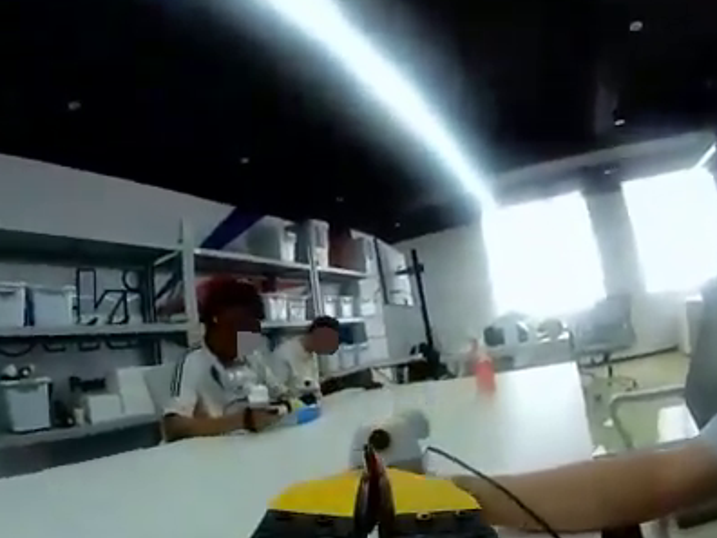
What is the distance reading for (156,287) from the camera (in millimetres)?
2836

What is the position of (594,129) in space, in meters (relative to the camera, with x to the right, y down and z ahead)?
(2.658, -1.659, 3.547)

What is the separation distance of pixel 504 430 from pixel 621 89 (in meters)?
3.578

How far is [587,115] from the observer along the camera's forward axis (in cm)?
332.2

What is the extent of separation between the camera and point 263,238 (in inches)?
149.95

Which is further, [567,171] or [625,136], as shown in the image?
[567,171]

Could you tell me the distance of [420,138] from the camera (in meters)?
3.651

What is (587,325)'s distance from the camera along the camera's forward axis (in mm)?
3708

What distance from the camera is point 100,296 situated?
2.397 metres

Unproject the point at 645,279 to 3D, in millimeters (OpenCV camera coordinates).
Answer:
(3982, 81, 4212)

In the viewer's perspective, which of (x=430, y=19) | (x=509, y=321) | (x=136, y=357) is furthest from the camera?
(x=509, y=321)

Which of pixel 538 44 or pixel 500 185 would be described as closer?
pixel 538 44

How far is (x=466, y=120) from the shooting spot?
135.70 inches

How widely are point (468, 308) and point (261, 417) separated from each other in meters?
4.628

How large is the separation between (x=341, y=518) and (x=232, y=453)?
998 millimetres

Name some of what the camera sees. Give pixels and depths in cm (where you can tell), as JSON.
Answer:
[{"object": "white table", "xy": [125, 509], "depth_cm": 49.9}, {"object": "thin red coffee pouch", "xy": [370, 471]}]

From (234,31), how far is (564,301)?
4948 mm

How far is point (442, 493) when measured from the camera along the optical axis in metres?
0.089
